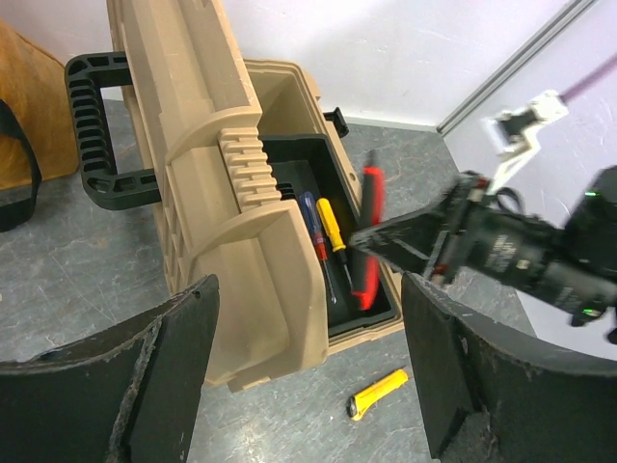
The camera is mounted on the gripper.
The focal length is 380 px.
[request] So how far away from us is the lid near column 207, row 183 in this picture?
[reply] Close to 187 mm.
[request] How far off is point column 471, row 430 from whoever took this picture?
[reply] The depth is 82 mm.
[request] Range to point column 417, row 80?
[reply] 869 mm.
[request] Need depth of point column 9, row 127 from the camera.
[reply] Looks like 333 mm.
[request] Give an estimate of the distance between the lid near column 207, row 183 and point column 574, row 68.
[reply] I'd say 913 mm.
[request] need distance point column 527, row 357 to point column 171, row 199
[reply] Around 199 mm, point to point.
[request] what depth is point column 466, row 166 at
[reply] The camera is 1027 mm from point column 466, row 166.
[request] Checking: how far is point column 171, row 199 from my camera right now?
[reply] Somewhere near 218 mm.
